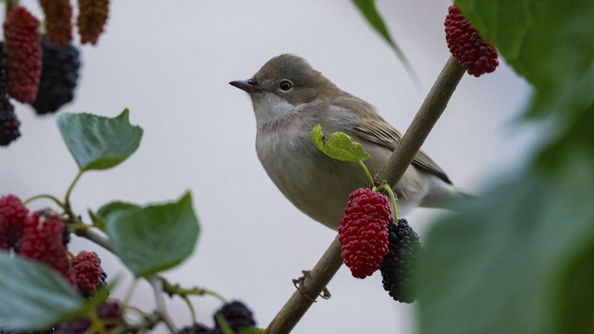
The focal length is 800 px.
Measured from the camera, the farther of the unripe mulberry at (22, 54) and the thin twig at (393, 177) is the thin twig.
From the viewpoint of this photo, the point at (150, 228) is 211 millimetres away.
From the lens, the black mulberry at (401, 261) is about 298 millimetres away.
In the real scene, the thin twig at (393, 177) and the black mulberry at (401, 261) are separated by 46 millimetres, point to point.
